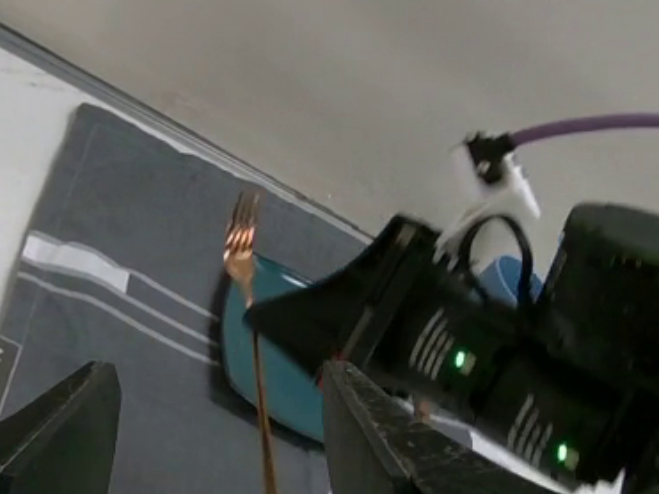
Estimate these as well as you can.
**Question:** Give me the range from the camera to the point at (277, 249). No need to be exact. Spell it out.
**Answer:** seventy-one centimetres

**Question:** Which of the point at (54, 336) and the point at (368, 192) is at the front, depth-wise?
**Answer:** the point at (54, 336)

**Question:** please estimate depth for the point at (162, 226)
No need to be exact. Spell it out.
**Answer:** sixty-three centimetres

**Question:** Which sits further from the lens, the point at (427, 191) or the point at (246, 343)?
**Answer:** the point at (427, 191)

**Question:** From this vantage point, how far off is the point at (269, 422)? No need to be exact. Spell it out.
**Answer:** fifty-six centimetres

